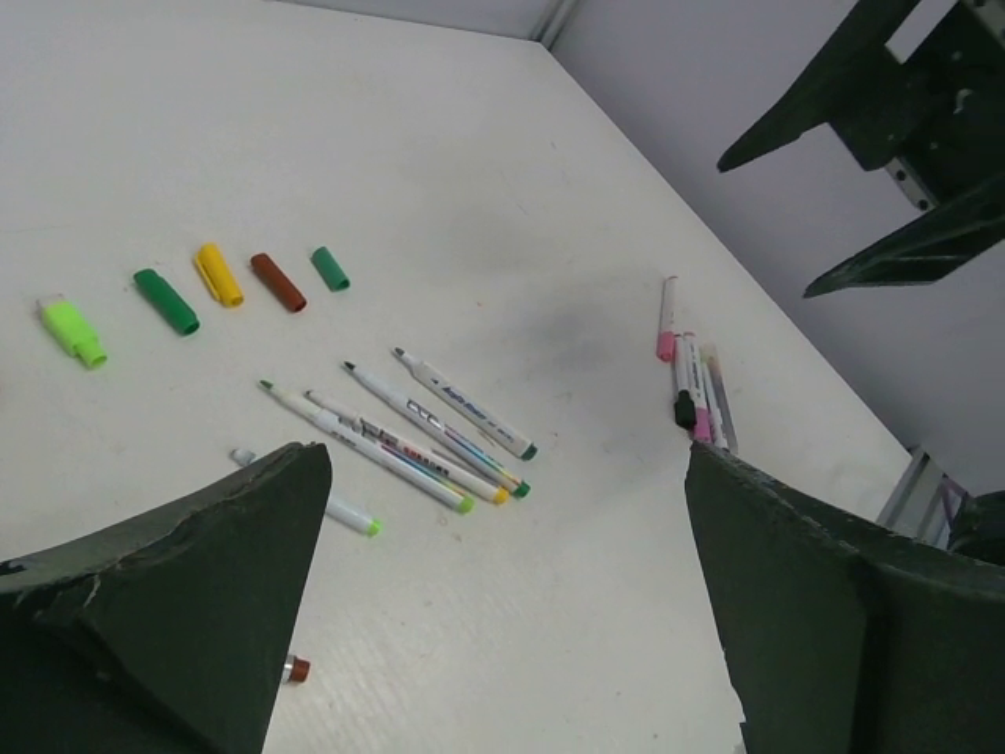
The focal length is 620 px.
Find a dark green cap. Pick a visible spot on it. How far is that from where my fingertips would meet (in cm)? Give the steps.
Where the fingertips would meet: at (503, 458), depth ≈ 14.9 cm
Dark green cap: at (154, 289), depth ≈ 32.9 cm
Ahead = object depth − fingertip depth = 32.9 − 14.9 = 18.0 cm
Right of the fingertips ≈ -18.8 cm
Down from the fingertips ≈ -6.8 cm
Distance = √(ahead² + right² + down²) = √(18.0² + (-18.8)² + (-6.8)²) = 26.9 cm
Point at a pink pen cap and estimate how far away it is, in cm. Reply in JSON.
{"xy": [665, 341], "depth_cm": 54.6}
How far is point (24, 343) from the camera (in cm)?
28.9
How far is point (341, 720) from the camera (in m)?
0.264
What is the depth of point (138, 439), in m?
0.290
